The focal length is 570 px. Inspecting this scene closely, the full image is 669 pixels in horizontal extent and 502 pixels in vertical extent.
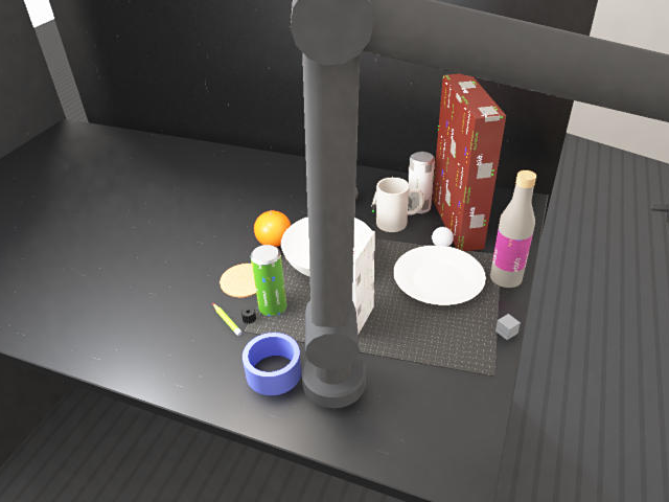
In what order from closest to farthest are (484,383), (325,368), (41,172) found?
(325,368), (484,383), (41,172)

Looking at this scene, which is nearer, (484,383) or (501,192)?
(484,383)

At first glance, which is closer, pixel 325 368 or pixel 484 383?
pixel 325 368

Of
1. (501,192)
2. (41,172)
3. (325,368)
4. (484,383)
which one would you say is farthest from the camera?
(41,172)

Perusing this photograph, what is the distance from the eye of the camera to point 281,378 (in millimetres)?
910

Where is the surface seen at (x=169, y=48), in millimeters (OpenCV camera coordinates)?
(-466, -573, 1613)

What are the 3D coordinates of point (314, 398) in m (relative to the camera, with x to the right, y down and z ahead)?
(-0.032, 0.234, 0.907)

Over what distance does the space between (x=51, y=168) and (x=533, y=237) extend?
4.073 ft

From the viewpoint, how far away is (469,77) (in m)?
1.145

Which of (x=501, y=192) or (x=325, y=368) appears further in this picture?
(x=501, y=192)

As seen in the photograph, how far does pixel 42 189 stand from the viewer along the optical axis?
1.452 meters

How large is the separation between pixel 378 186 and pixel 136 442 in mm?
1247

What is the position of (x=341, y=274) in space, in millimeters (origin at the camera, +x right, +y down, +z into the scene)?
(9, 31, 762)

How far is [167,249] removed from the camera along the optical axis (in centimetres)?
124.0

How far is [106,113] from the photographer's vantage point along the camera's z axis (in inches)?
72.97

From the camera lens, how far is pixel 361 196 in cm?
137.5

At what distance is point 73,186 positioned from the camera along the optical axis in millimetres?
1458

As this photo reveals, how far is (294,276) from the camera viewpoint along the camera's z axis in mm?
1154

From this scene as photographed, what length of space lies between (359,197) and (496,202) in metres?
0.315

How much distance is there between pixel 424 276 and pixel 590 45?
2.077 feet

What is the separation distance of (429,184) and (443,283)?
0.253m

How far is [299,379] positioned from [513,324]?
378mm

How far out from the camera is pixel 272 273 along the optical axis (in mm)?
1000
